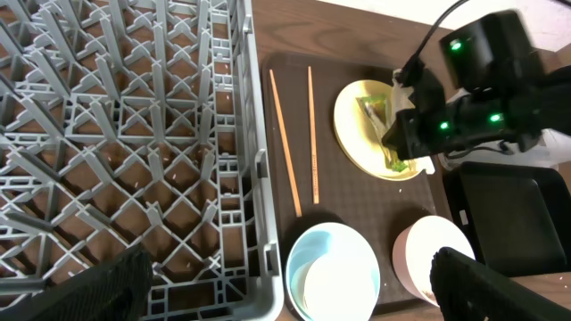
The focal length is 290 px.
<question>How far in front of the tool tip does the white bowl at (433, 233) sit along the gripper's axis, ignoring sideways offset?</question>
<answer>The remaining forward travel before the fingers are even with the white bowl at (433, 233) is 24.9 centimetres.</answer>
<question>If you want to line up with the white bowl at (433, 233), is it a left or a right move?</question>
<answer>To bring the tool in line with the white bowl at (433, 233), nudge it right.</answer>
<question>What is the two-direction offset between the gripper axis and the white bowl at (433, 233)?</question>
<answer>Aligning the claw with the white bowl at (433, 233) in gripper coordinates takes 20.4 centimetres to the right and 19.7 centimetres down.</answer>
